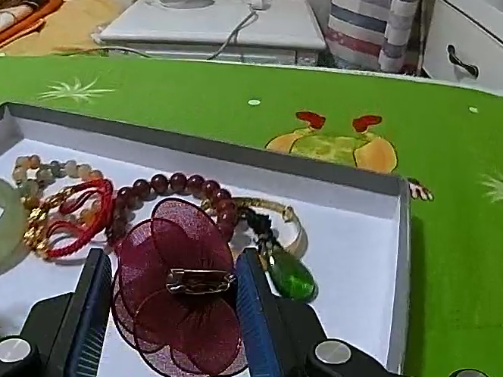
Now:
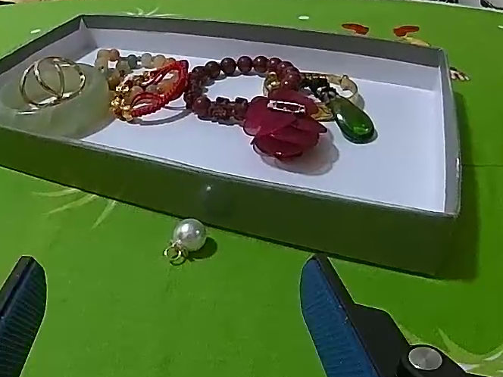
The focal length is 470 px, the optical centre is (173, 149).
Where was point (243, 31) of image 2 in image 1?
[178, 141]
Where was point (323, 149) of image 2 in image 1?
hidden
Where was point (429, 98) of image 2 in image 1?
[384, 234]
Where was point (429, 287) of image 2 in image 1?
out of view
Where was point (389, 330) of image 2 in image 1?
on the gripper
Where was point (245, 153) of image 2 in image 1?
hidden
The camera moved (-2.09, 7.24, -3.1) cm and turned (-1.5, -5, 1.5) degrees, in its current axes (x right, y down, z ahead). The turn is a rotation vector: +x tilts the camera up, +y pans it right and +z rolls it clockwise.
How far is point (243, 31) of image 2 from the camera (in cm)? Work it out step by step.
Same point in image 1: (178, 141)
Lens distortion: small
Corrected for the turn = (178, 141) rotated by (1.5, 5, -1.5) degrees = (219, 128)
Parallax in y = 128 - 31 = 97 px
Pixels from centre = 128 - 149 = -21 px
Depth = (focal length * move down - pixels from centre * move ahead) / parallax = (470 * 7.24 - (-21) * (-3.1)) / 97 = (3402.8 - 65.1) / 97 = 3337.7 / 97 = 34.4 cm
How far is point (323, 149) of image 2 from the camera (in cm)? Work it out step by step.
Same point in image 1: hidden, so can't triangulate
Depth ≈ 24.2 cm
